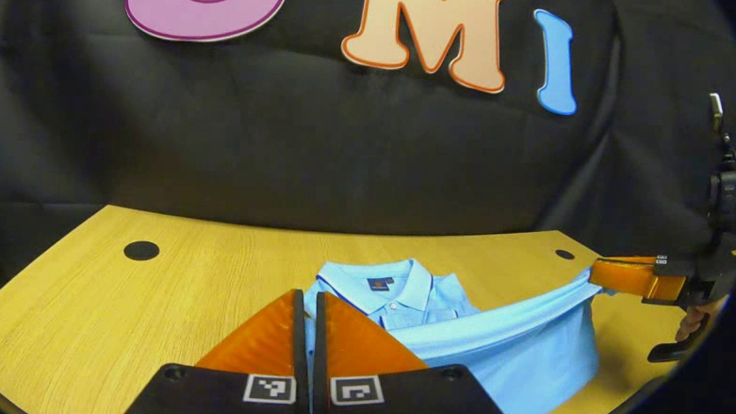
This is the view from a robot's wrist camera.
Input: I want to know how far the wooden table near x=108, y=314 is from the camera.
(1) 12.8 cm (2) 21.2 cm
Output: (2)
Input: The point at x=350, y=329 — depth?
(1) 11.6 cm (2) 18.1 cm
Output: (1)
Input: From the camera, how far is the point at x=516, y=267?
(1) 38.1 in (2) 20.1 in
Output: (2)
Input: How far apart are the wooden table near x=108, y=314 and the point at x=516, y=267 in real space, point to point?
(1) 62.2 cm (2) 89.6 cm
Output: (1)
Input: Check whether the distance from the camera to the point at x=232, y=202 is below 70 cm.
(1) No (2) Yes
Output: (2)
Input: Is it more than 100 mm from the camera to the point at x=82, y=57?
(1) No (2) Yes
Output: (2)
